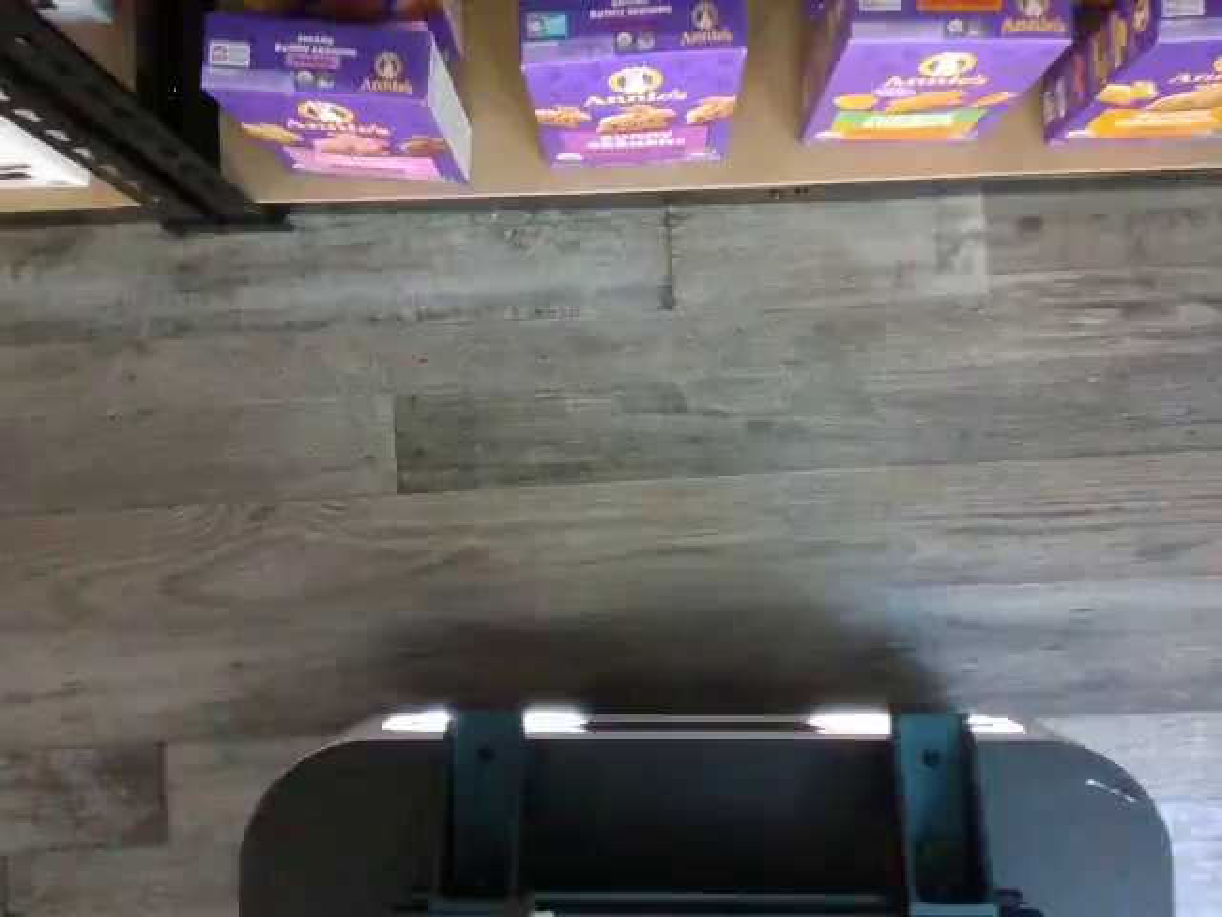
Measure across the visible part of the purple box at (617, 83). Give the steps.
Physical size: about 13.7 cm
Endpoints: (527, 83), (739, 83)
Size in the image = 739 - 527 = 212 px
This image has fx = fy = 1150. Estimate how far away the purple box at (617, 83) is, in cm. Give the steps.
Depth = focal length * physical size / size in the image = 1150 * 13.7 / 212 = 74.3 cm
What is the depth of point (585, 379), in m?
0.968
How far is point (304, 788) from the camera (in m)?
0.631
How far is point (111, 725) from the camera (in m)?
0.963
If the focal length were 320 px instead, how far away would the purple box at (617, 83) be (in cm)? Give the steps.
Depth = focal length * physical size / size in the image = 320 * 13.7 / 212 = 20.7 cm
